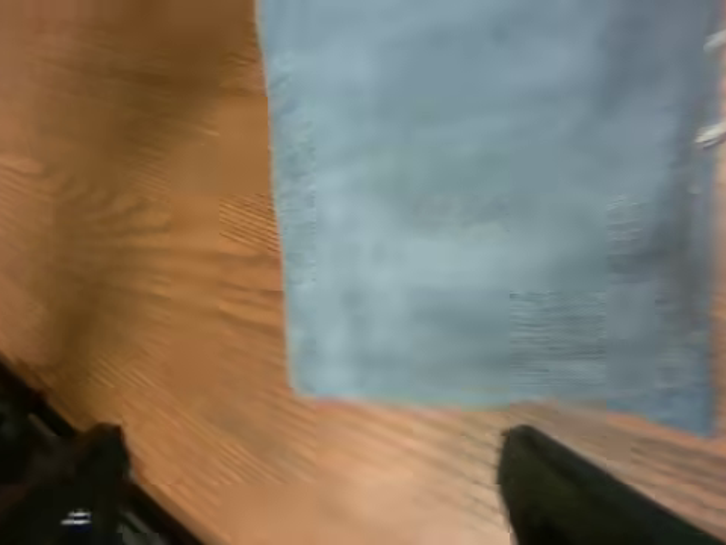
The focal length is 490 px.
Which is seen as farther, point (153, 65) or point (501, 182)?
point (153, 65)

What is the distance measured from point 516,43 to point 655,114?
6.3 centimetres

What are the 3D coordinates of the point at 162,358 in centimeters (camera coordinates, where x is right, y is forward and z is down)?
(-14.2, 33.5, 6.1)

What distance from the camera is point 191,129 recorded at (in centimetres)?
31.2

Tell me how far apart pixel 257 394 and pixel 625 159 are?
0.22 m

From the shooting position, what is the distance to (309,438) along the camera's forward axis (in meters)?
0.28

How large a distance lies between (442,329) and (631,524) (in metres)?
0.18

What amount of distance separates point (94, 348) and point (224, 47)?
0.825ft

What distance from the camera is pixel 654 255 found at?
0.20 meters

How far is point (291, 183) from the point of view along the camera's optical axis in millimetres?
276

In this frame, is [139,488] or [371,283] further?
[139,488]

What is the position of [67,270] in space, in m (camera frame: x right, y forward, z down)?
(-0.248, 0.387, -0.002)

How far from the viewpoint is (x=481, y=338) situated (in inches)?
9.06

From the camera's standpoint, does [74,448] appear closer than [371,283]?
Yes

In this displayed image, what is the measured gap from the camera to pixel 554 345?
216mm

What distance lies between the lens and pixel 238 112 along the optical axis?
0.960ft

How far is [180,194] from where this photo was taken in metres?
0.32

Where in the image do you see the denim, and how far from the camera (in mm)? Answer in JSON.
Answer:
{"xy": [498, 199], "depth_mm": 224}
